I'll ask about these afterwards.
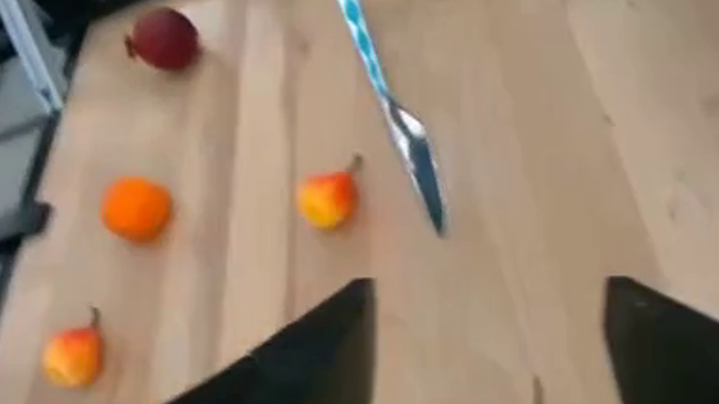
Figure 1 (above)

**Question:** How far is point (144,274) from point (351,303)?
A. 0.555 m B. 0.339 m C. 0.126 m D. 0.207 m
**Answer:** B

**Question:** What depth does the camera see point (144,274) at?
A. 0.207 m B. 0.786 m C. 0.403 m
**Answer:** C

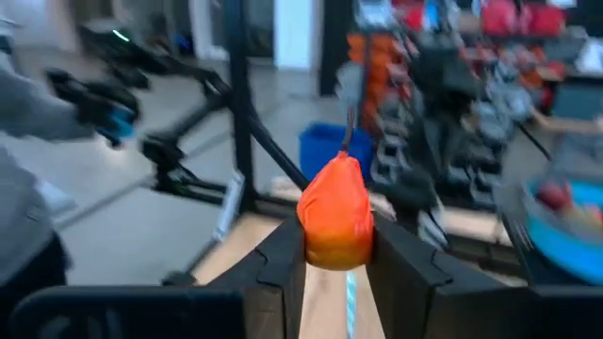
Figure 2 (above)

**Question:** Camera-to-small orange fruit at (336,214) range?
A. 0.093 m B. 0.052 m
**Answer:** A

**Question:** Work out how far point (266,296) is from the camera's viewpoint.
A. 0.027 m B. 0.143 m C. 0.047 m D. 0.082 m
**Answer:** C

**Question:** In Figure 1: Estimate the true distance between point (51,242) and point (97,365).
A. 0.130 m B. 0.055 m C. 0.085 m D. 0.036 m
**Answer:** A

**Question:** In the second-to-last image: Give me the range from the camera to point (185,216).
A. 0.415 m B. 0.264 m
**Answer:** A

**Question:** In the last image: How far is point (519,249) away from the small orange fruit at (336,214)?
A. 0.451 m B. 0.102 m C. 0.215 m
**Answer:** A

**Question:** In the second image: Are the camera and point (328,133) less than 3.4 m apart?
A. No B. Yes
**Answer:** B

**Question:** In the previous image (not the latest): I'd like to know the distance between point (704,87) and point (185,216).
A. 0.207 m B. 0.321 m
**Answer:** B

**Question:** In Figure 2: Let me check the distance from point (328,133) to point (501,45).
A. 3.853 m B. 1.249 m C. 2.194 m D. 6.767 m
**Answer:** B

